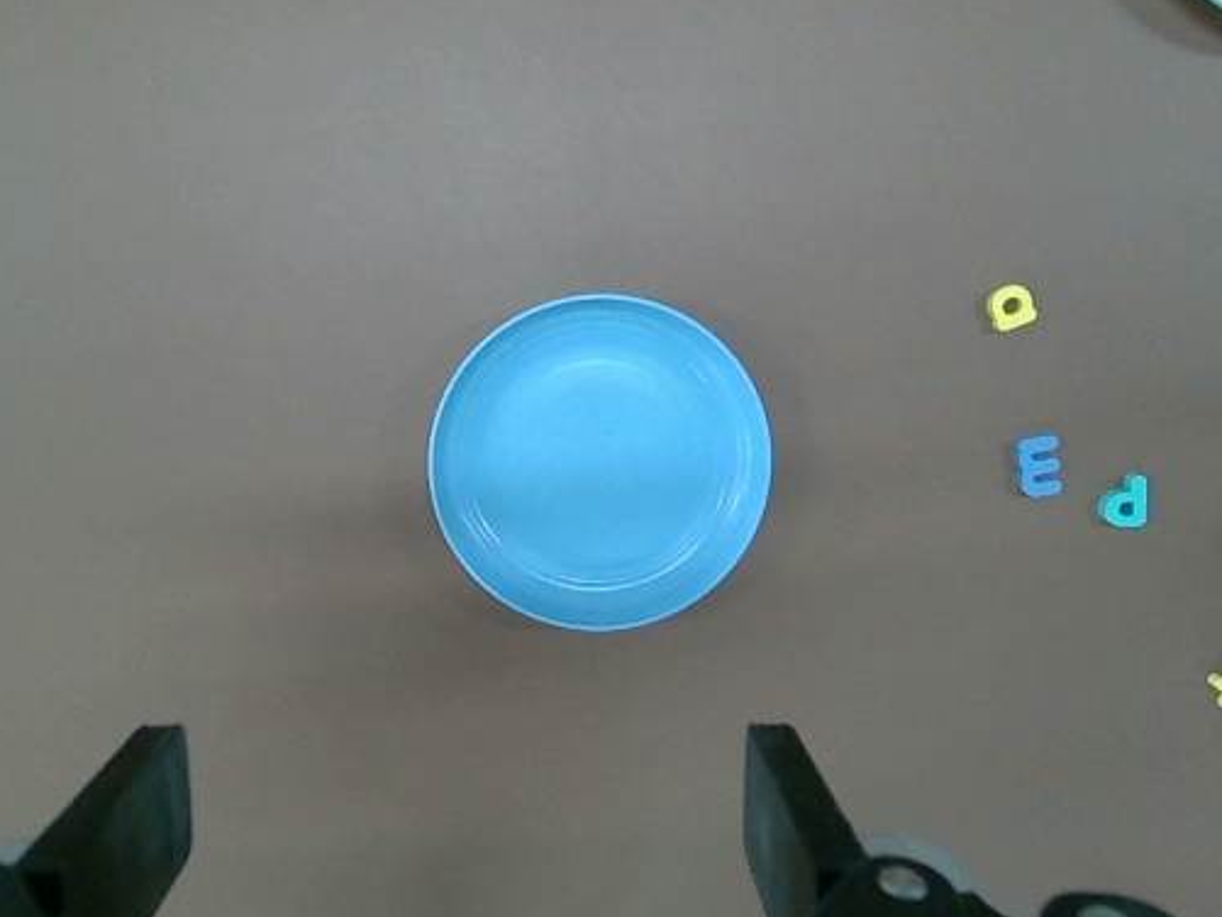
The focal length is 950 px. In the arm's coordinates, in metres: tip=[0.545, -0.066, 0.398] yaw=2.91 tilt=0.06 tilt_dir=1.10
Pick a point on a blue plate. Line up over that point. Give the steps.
Blue plate: pixel (601, 464)
Spot straight below the gripper: (521, 399)
Gap right in the picture ≈ 0.047 m
Gap up in the picture ≈ -0.040 m
Picture right, in the arm's axes = (cos(yaw), sin(yaw)) = (cos(2.91), sin(2.91)) = (-0.973, 0.230)
Picture up, in the arm's axes = (-sin(yaw), cos(yaw)) = (-0.230, -0.973)
Move = gap right × picture right + gap up × picture up = 0.047 × (-0.973, 0.230) + (-0.040) × (-0.230, -0.973) = (-0.037, 0.050) m
Goal = tip + move = (0.545, -0.066) + (-0.037, 0.050) = (0.508, -0.016) m
Length of the move = √((-0.037)² + 0.050²) = 0.062 m
Lined up before moving (within 0.02 m)? 0.062 ≥ 0.02, so no
